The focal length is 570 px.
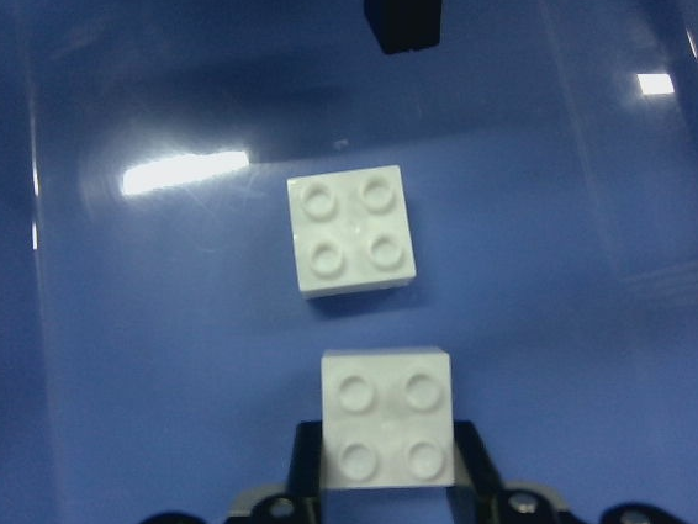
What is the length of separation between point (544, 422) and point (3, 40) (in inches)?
8.12

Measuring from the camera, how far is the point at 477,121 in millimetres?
182

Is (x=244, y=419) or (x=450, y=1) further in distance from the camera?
(x=450, y=1)

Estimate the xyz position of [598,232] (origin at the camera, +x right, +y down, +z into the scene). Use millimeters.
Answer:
(76, -9, 176)

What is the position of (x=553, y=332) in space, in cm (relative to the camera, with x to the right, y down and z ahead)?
(6.1, 2.1, 17.1)

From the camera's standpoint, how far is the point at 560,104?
0.599ft

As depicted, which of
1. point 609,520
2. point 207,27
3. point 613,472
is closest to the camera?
point 609,520

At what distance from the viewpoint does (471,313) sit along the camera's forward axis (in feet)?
0.56

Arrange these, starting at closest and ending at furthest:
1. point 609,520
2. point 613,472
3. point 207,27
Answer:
point 609,520
point 613,472
point 207,27

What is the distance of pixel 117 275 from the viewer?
0.571ft

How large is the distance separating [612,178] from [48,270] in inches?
6.93

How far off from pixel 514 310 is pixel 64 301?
0.445 ft

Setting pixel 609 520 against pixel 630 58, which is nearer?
pixel 609 520

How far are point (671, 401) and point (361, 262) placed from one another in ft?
0.33

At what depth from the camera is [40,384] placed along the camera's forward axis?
0.17 meters

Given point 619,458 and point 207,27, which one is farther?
point 207,27

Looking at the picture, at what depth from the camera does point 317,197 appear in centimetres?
15.7

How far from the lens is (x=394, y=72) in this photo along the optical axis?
0.605 feet

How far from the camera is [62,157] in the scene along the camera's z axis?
18.0 cm

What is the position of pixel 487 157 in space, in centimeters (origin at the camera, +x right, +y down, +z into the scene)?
(4.3, -3.3, 18.0)

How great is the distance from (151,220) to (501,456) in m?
0.13

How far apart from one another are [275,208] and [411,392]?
2.80 inches

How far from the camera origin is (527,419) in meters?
0.17
